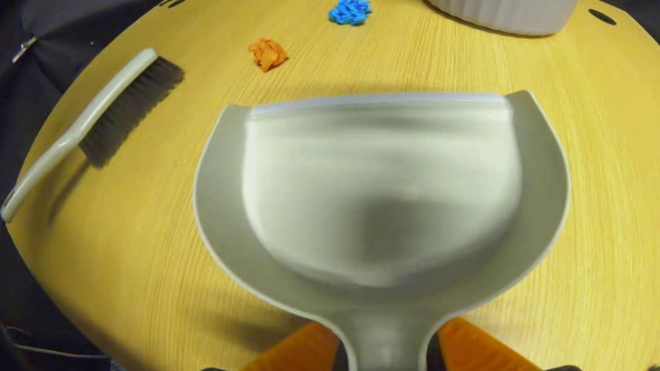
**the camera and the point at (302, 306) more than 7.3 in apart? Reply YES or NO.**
NO

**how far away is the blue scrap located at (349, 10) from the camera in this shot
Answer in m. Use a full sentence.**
The blue scrap located at (349, 10) has a depth from the camera of 0.248 m.

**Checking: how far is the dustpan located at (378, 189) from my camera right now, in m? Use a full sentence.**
Seen from the camera, the dustpan located at (378, 189) lies at a depth of 0.169 m.

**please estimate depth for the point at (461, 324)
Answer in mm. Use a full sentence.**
In this image, the depth of the point at (461, 324) is roughly 107 mm.

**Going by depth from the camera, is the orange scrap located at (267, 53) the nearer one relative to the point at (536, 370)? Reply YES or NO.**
NO

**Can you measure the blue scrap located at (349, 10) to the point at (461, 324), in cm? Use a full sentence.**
The 3D distance between the blue scrap located at (349, 10) and the point at (461, 324) comes to 31.3 cm.

